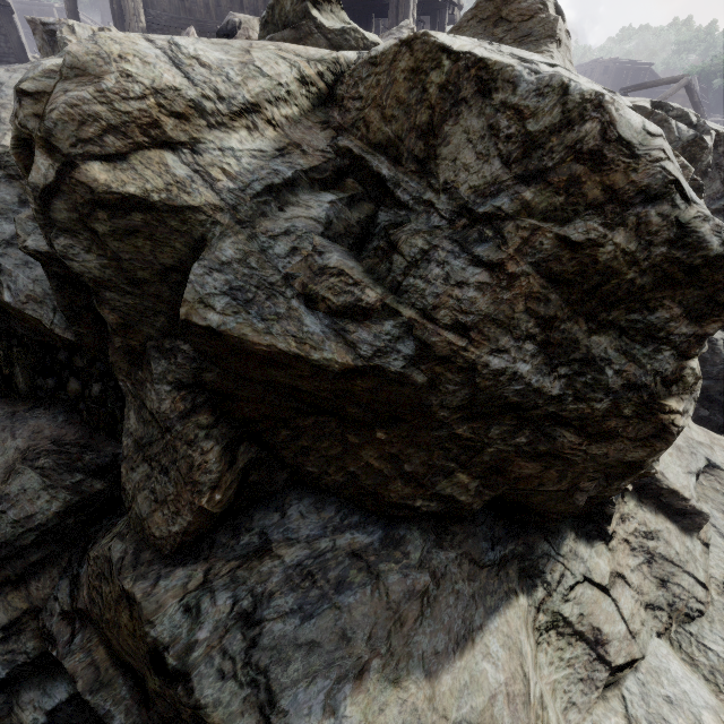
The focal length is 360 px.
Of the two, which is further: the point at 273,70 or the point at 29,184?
the point at 273,70

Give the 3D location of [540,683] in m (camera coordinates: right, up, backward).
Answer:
(1.54, -2.79, -3.14)

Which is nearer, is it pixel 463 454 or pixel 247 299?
pixel 247 299

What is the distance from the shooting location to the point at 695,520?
4.90 metres

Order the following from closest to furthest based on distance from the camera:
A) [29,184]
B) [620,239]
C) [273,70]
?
1. [620,239]
2. [29,184]
3. [273,70]

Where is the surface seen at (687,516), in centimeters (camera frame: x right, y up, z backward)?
(439, -209, -489)

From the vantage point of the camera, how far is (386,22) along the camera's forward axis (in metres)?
18.6

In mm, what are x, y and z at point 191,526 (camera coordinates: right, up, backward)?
(-1305, -1262, -2775)

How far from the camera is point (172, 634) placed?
2.47 m

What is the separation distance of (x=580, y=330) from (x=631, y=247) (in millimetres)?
562

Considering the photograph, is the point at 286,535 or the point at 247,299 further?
the point at 286,535

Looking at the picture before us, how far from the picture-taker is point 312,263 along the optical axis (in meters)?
2.28

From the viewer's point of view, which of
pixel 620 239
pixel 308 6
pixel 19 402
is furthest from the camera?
pixel 19 402

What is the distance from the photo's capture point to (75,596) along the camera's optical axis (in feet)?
11.1

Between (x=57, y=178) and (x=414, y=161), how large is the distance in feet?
7.36

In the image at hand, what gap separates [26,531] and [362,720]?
136 inches

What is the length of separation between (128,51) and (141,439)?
9.11 ft

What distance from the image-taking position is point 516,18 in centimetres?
319

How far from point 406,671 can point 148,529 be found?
7.25ft

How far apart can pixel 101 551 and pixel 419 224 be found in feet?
12.1

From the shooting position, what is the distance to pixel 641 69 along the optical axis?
49.1 metres

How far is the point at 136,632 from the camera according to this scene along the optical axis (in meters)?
2.59

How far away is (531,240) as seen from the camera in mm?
2199
